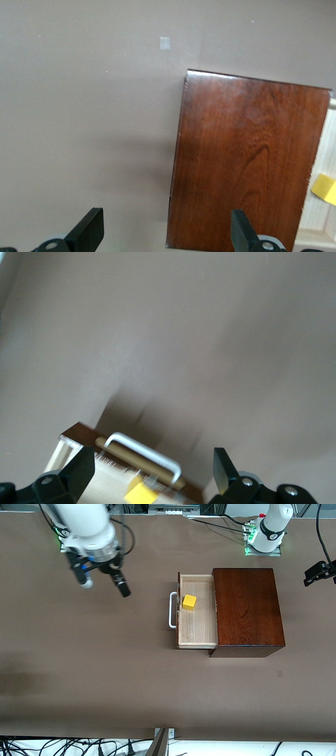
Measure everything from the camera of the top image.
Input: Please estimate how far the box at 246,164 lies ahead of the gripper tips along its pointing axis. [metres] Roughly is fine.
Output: around 0.23 metres
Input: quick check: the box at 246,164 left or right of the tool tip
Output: right
